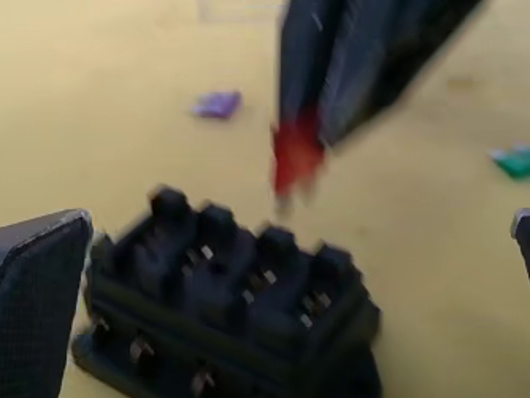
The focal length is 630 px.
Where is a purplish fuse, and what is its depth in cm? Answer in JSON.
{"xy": [215, 103], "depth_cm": 27.4}
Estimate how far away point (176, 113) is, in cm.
27.6
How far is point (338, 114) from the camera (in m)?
0.105
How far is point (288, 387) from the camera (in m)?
0.134
